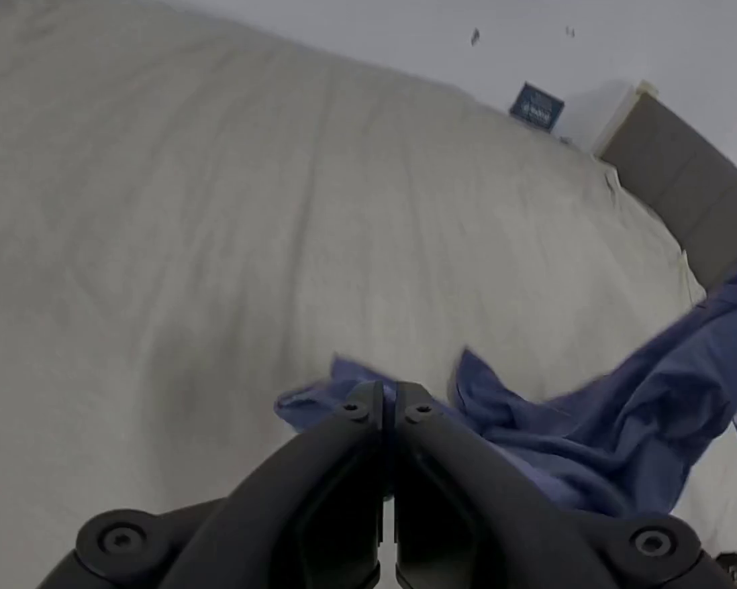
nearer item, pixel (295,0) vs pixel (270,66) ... pixel (270,66)
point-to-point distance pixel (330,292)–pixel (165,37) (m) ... 0.671
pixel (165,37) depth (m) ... 0.586
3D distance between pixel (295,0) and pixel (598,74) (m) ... 0.990
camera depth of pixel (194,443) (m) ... 0.255
